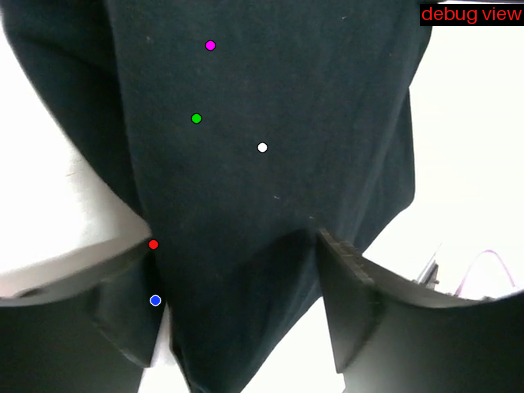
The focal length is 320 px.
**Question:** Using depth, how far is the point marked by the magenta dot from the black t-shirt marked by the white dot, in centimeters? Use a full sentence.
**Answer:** The estimated distance from the black t-shirt marked by the white dot to the point marked by the magenta dot is 4.6 centimeters.

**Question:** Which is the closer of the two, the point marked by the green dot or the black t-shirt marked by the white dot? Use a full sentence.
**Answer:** When the point marked by the green dot and the black t-shirt marked by the white dot are compared by distance to the camera, the closer is the point marked by the green dot.

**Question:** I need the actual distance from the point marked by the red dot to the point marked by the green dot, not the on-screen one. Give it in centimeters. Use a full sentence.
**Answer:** The estimated distance from the point marked by the green dot to the point marked by the red dot is 4.6 centimeters.

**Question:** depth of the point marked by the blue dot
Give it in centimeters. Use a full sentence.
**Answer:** Looking through the camera, the point marked by the blue dot is about 11.7 centimeters away.

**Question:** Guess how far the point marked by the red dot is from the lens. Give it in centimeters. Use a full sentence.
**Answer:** The point marked by the red dot is at a depth of 11.2 centimeters.

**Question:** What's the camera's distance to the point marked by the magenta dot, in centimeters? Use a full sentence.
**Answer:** The point marked by the magenta dot is at a depth of 11.3 centimeters.

